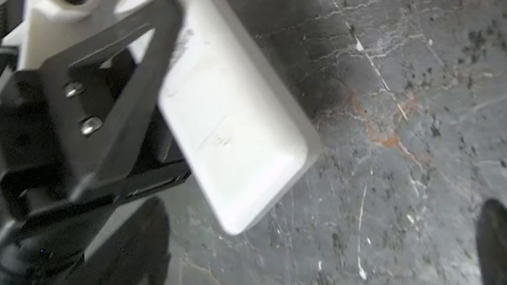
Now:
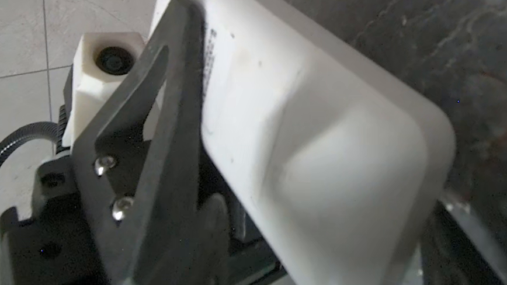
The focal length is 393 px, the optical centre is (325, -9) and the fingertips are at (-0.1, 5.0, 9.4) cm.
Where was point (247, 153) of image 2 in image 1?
[197, 120]
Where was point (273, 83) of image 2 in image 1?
[228, 87]
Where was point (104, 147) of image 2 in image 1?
[75, 74]
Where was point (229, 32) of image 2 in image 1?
[204, 39]
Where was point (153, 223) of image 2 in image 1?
[117, 142]
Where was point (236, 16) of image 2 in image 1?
[211, 29]
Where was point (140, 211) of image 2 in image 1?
[108, 132]
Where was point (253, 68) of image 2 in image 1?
[216, 71]
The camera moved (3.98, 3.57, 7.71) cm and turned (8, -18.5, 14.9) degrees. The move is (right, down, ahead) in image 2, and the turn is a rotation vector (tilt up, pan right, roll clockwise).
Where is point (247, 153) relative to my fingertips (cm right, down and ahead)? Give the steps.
Match in image 1: (197, 120)
Lens distortion: small
With the camera's turn undone = (197, 120) rotated by (-8, 18.5, -14.9) degrees = (368, 191)
Shift in x = 368 - 247 = 121 px
Pixels from centre = 368 - 325 = 43 px
Depth = (focal length * move right - pixels from centre * move ahead) / shift = (393 * 3.98 - 43 * 7.71) / 121 = (1564.14 - 331.53) / 121 = 1232.61 / 121 = 10.2 cm
Right of the camera: about -2.0 cm
Down from the camera: about 3.9 cm
From the fingertips = (right, down, depth) - fingertips = (-2.0, 3.9, 10.2) - (-0.1, 5.0, 9.4) = (-1.9, -1.1, 0.8) cm
Would closing now pinch that exact spot? maybe
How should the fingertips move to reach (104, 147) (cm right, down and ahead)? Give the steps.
Match in image 1: (75, 74)
Lens distortion: small
With the camera's turn undone = (75, 74) rotated by (-8, 18.5, -14.9) degrees = (252, 161)
Shift in x = 252 - 104 = 148 px
Pixels from centre = 252 - 325 = -73 px
Depth = (focal length * move right - pixels from centre * move ahead) / shift = (393 * 3.98 - (-73) * 7.71) / 148 = (1564.14 - (-562.83)) / 148 = 2126.97 / 148 = 14.4 cm
Right of the camera: about -8.1 cm
Down from the camera: about 5.3 cm
From the fingertips = (right, down, depth) - fingertips = (-8.1, 5.3, 14.4) - (-0.1, 5.0, 9.4) = (-8.0, 0.3, 5.0) cm
Would closing now pinch that exact spot? no
